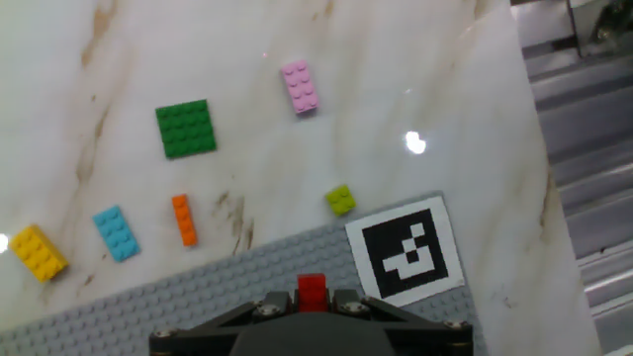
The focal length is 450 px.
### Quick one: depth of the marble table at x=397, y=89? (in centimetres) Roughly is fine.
The camera is 32 centimetres from the marble table at x=397, y=89.

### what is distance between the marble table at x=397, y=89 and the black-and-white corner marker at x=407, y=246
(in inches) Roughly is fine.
Best guess: 4 inches.

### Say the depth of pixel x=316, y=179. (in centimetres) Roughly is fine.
31 centimetres, roughly.

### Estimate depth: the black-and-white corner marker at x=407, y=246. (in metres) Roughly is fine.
Depth: 0.31 metres.

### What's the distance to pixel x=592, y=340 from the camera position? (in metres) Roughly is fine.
That's 0.33 metres.

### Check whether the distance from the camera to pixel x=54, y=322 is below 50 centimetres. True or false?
True.

